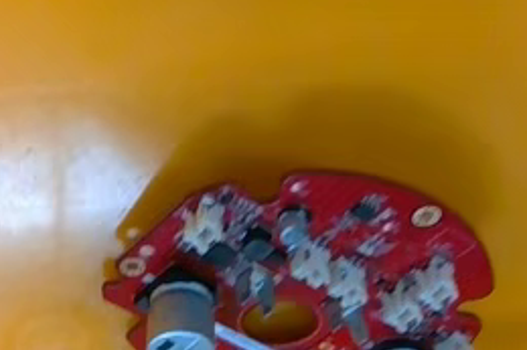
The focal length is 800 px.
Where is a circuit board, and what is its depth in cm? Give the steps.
Location: (319, 278)
Endpoints: (121, 276), (481, 297)
Apparent size = √((481 - 121)² + (297 - 276)²) = 361 px
Actual size ≈ 8.9 cm
Depth = focal length × actual size / apparent size = 800 × 8.9 / 361 = 19.7 cm
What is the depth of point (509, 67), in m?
0.180
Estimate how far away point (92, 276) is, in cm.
20.2
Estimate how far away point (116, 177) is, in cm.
18.7
